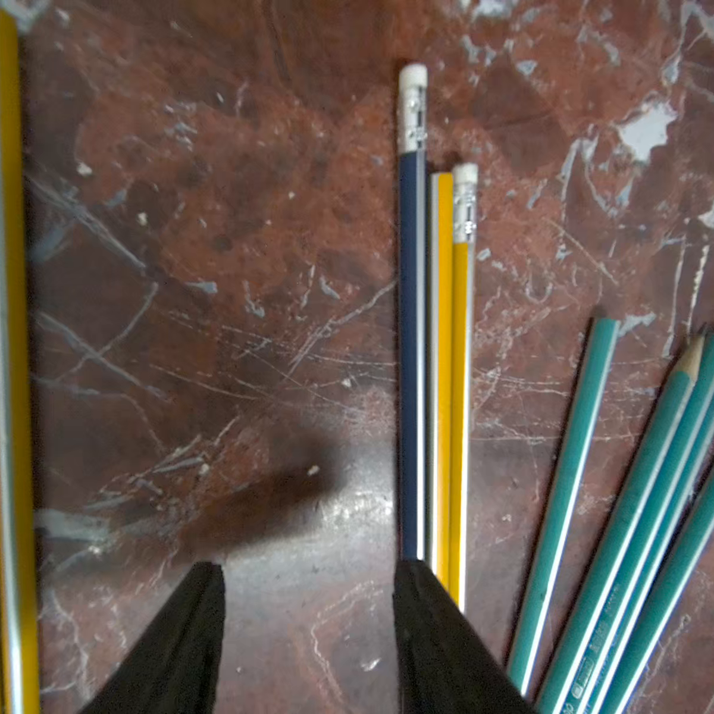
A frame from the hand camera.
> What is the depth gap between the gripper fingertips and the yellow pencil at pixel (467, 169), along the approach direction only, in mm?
53 mm
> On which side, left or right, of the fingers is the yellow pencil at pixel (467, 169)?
Right
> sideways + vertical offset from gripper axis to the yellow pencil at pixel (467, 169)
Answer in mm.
Right 42 mm, then up 81 mm
